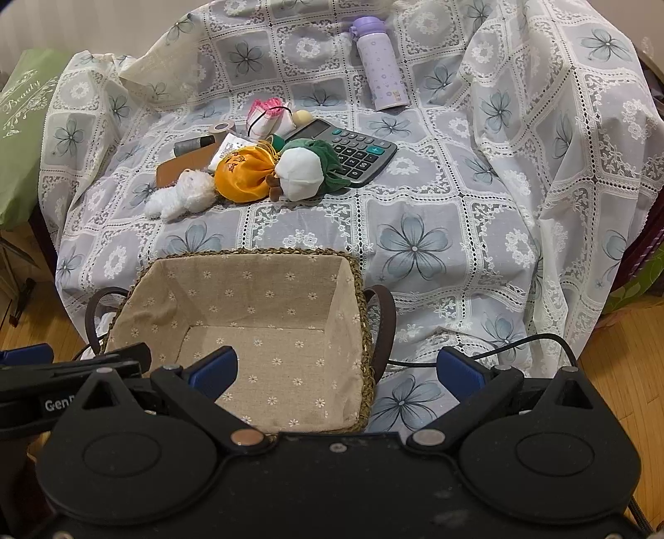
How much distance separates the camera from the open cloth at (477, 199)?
roughly 32.7 cm
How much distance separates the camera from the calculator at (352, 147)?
roughly 40.4 cm
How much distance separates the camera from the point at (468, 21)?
roughly 39.4 cm
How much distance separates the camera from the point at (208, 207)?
roughly 34.5 cm
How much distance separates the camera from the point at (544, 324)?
roughly 28.8 cm
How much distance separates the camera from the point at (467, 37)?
roughly 41.5 cm
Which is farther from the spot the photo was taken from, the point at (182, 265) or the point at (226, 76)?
the point at (226, 76)
